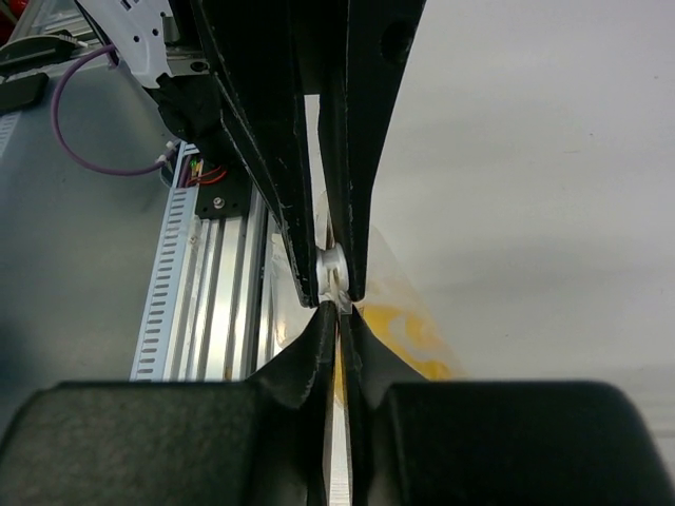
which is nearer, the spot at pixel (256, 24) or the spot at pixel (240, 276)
the spot at pixel (256, 24)
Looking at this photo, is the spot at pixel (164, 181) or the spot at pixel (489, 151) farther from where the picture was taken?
the spot at pixel (164, 181)
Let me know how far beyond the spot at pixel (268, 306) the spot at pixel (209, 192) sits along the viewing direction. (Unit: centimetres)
approx. 7.2 cm
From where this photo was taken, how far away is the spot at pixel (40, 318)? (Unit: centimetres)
approx. 50.3 cm
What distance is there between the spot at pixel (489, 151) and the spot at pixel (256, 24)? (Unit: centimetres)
approx. 42.3 cm
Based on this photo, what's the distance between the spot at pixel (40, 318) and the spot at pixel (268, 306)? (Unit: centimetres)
approx. 30.0 cm
